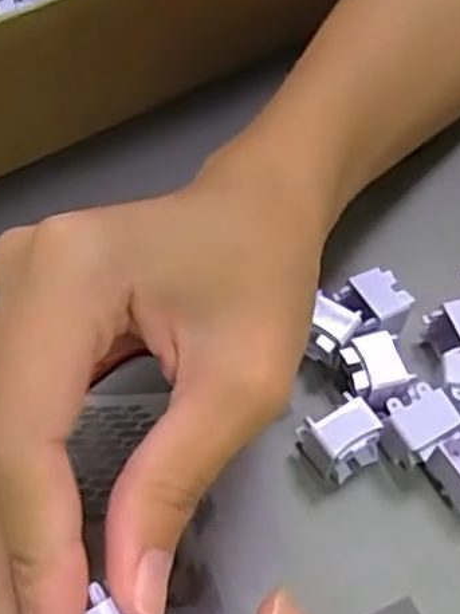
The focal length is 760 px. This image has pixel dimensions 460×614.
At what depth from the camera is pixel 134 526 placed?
16.2 centimetres

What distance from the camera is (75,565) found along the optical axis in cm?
14.4

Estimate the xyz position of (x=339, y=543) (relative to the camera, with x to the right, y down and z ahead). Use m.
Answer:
(0.032, 0.071, 0.230)

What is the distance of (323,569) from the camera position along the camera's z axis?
22.6cm

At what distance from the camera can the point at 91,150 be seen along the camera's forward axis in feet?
1.059

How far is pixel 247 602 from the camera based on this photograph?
0.220 metres

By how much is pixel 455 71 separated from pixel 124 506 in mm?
210

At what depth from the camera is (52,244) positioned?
15.6 centimetres

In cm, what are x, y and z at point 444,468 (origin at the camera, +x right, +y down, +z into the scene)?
(6.2, 4.8, 23.0)

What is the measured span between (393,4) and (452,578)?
200 millimetres

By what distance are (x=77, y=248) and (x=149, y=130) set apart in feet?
0.616

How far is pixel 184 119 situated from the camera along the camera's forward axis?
0.339m

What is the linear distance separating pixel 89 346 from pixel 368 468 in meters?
0.123

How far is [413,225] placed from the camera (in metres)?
0.303

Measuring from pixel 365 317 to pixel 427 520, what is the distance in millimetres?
66

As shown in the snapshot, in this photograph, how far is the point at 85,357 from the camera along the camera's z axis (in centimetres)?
15.0

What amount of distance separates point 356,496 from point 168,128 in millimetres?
181

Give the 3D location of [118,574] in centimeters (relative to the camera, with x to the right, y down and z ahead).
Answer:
(-2.4, 5.6, 15.7)
